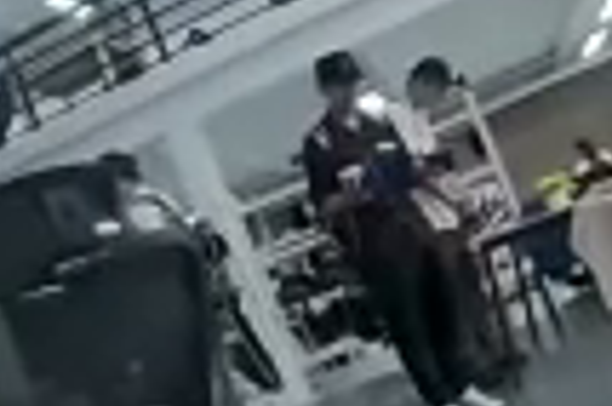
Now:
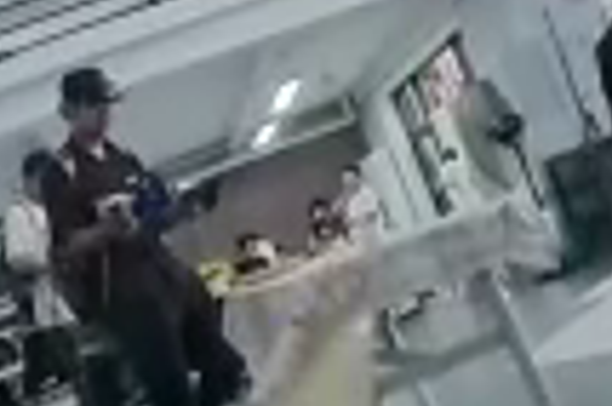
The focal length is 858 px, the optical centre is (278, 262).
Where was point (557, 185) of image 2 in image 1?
out of view
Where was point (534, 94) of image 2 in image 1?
out of view
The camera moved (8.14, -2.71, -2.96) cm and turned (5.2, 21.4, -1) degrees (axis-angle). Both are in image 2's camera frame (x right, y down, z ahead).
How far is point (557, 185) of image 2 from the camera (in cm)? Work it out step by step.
In image 1: out of view, so can't triangulate
Depth: about 568.3 cm
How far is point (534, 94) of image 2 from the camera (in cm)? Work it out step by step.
In image 1: out of view, so can't triangulate
Depth: about 648.7 cm
